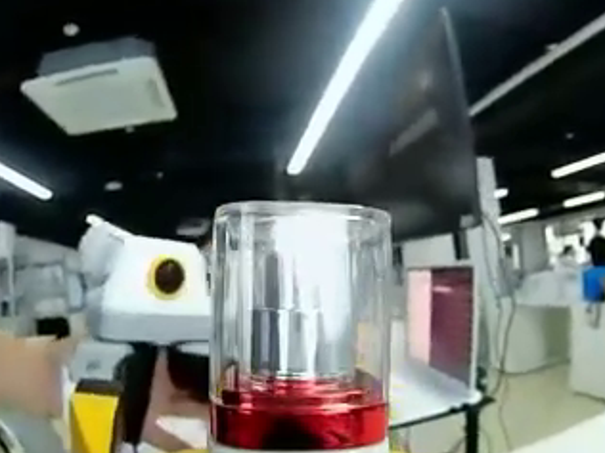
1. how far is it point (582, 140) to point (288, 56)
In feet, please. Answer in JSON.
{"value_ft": 13.3}
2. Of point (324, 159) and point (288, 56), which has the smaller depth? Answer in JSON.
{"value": "point (288, 56)"}
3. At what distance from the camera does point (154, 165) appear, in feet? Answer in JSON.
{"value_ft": 15.0}
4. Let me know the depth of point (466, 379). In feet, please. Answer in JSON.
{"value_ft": 2.1}
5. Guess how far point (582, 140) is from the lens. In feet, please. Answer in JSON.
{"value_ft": 14.2}
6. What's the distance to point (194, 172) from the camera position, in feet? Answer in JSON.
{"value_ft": 16.2}
